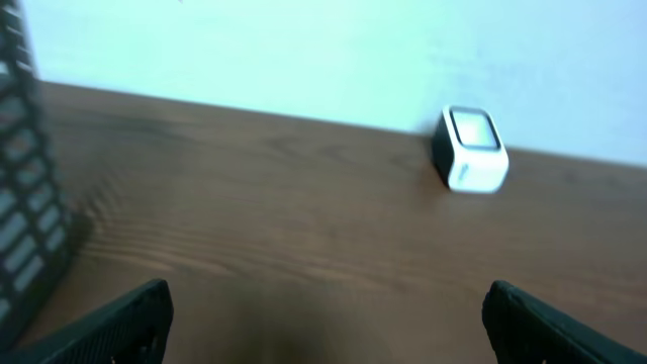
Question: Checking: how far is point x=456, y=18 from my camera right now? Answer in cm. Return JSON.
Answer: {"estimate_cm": 49.7}

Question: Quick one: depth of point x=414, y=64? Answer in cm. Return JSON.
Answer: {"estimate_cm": 54.0}

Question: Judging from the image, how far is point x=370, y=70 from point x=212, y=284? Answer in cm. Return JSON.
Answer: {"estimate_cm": 41.0}

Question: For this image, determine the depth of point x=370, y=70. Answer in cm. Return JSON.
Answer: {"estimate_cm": 54.7}

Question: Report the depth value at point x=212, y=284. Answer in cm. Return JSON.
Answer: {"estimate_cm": 31.7}

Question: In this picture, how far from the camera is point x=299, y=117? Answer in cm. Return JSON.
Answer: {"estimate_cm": 60.2}

